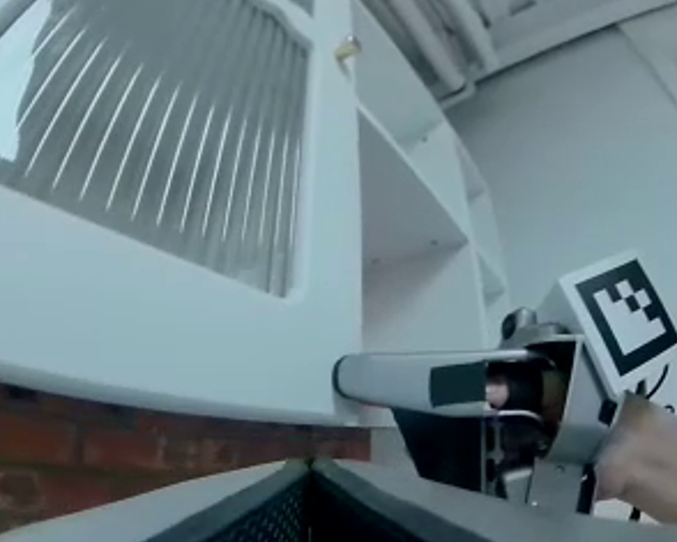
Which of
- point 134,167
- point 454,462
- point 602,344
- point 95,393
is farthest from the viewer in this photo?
point 454,462

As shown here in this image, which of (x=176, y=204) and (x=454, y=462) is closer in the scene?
(x=176, y=204)

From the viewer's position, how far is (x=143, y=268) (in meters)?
0.122

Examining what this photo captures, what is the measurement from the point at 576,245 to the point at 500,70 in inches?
35.81

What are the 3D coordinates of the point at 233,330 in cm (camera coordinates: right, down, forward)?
(-4.6, 2.7, 14.8)

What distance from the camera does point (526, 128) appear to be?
4.218 feet

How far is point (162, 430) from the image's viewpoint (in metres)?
0.384

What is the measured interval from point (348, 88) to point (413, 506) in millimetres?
328

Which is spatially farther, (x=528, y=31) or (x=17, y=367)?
(x=528, y=31)

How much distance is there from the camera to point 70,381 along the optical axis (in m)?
0.089

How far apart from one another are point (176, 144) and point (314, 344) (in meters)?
0.127

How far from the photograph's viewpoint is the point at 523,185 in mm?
1227

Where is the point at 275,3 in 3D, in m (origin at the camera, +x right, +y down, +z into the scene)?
(-0.047, -0.225, 0.250)

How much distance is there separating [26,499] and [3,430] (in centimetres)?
7.9

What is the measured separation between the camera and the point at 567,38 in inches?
47.89

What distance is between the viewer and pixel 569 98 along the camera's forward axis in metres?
1.203

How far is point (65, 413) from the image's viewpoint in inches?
11.63

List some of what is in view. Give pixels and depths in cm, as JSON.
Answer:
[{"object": "door", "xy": [125, 160], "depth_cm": 13.0}]
